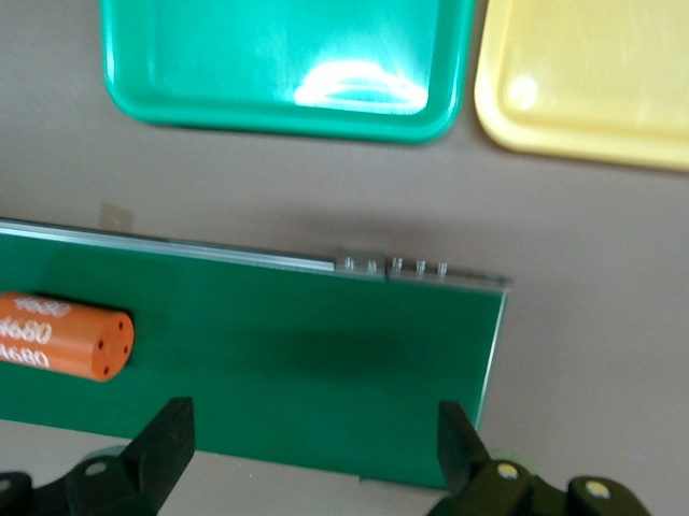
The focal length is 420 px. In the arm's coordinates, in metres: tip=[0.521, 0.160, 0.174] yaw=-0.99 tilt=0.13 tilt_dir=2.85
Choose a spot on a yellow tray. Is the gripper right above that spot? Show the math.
Yellow tray: at (582, 77)
Spot straight below the gripper: (346, 317)
Error right in the picture ≈ 0.161 m
Error up in the picture ≈ 0.156 m
Picture right, in the arm's axes = (cos(yaw), sin(yaw)) = (cos(-0.99), sin(-0.99)) = (0.549, -0.836)
Picture up, in the arm's axes = (-sin(yaw), cos(yaw)) = (0.836, 0.549)
Move = error right × picture right + error up × picture up = 0.161 × (0.549, -0.836) + 0.156 × (0.836, 0.549) = (0.219, -0.049) m
New position = tip + move = (0.521, 0.160) + (0.219, -0.049) = (0.740, 0.111) m
Distance to move = √(0.219² + (-0.049)²) = 0.224 m
Lined up (within 0.02 m)? 0.224 ≥ 0.02, so no
